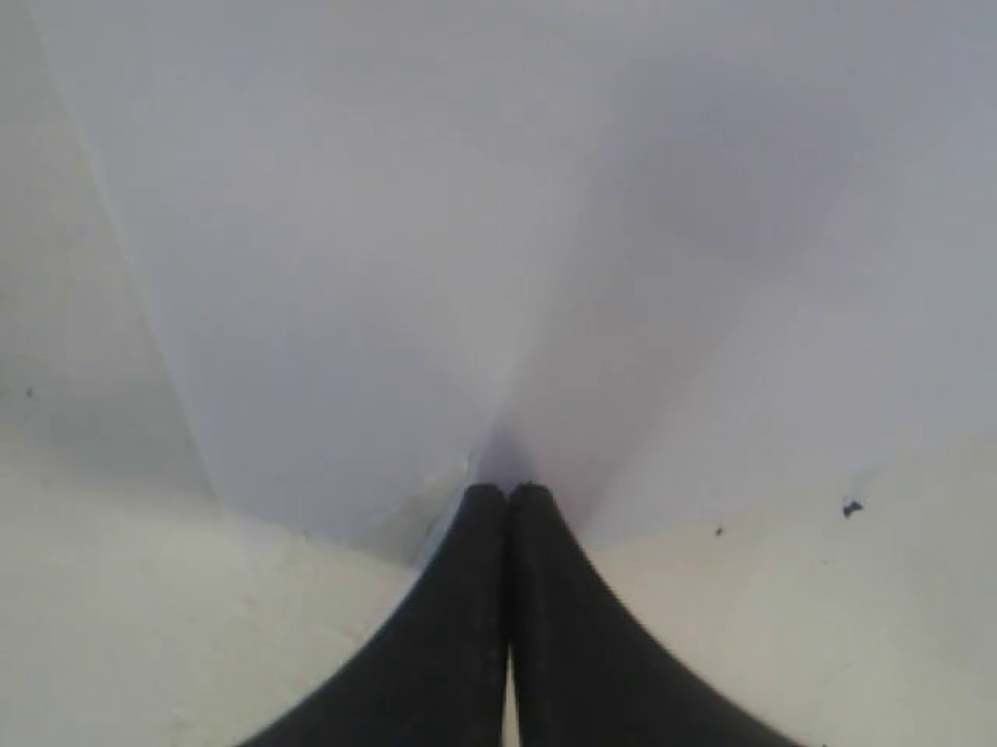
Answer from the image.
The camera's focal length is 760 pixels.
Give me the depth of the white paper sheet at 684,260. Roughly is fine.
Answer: 5 inches
